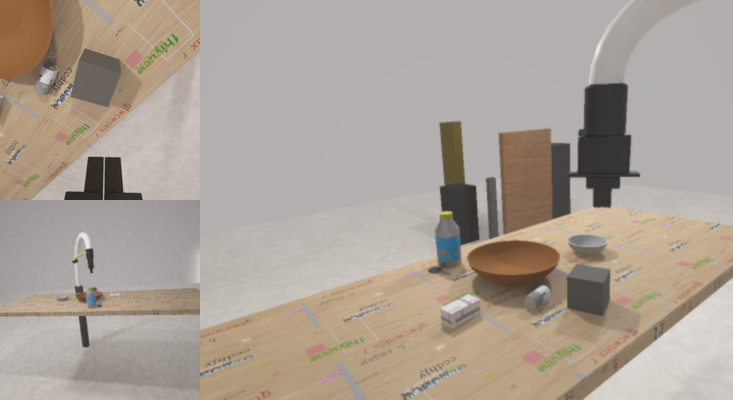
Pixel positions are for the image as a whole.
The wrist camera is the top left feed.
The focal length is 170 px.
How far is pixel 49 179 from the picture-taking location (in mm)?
465

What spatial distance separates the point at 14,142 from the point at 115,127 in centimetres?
96.5

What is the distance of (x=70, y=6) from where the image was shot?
237mm

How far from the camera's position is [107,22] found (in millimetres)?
245

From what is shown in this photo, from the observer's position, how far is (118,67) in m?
0.240

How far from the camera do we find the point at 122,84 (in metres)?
0.297

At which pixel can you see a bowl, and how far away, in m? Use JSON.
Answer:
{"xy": [9, 36], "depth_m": 0.260}

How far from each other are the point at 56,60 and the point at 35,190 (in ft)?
1.349

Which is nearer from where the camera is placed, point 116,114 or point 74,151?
point 116,114

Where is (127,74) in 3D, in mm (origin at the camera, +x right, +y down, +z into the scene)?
(48, -44, 287)

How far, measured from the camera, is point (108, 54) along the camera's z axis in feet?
0.887

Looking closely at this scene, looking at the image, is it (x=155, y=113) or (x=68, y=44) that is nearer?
(x=68, y=44)

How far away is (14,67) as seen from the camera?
257 millimetres

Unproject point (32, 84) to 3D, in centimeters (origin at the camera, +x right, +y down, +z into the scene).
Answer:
(-12.3, -2.9, 30.8)

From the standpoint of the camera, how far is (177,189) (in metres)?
1.696

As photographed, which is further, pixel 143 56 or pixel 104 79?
pixel 143 56

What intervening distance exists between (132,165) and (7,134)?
4.478 feet

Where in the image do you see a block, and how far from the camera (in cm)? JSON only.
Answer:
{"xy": [96, 78], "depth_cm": 22.9}

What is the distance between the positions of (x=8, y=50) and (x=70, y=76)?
0.102 m

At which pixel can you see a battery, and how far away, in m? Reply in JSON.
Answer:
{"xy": [45, 78], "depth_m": 0.271}
